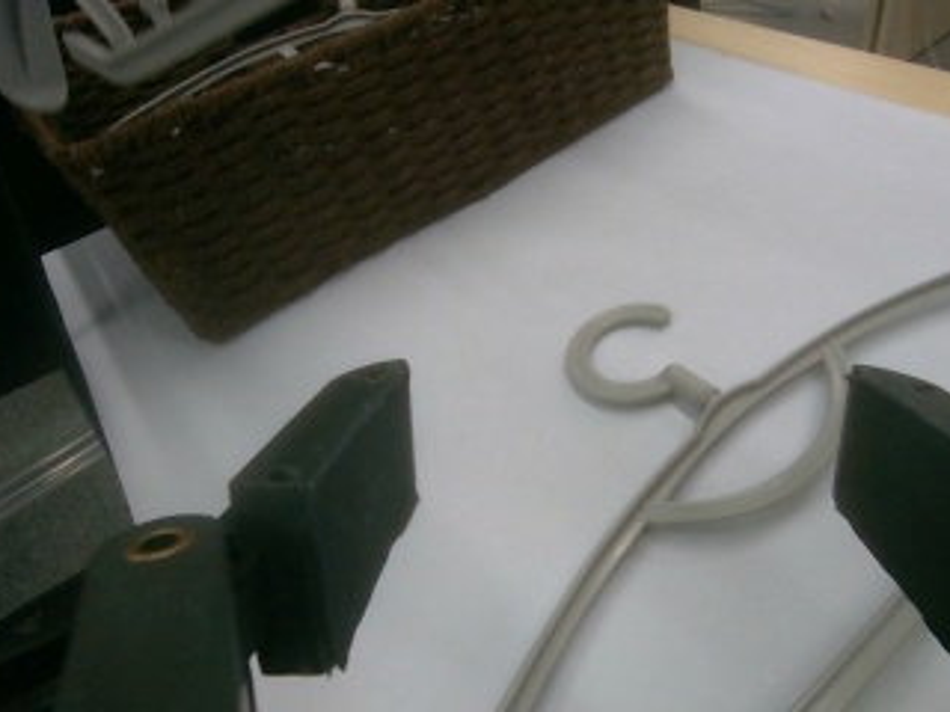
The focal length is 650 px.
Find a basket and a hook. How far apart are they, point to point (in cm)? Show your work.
Basket: at (262, 182), depth ~ 33.6 cm
Hook: at (678, 387), depth ~ 28.2 cm
Difference across the image ~ 23.3 cm
Depth difference = 33.6 - 28.2 = 5.4 cm
Distance = sqrt(difference across the image**2 + depth difference**2) = sqrt(23.3**2 + 5.4**2) = 23.9 cm
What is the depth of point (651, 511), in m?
0.246
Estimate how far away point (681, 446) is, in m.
0.262
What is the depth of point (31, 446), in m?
1.229
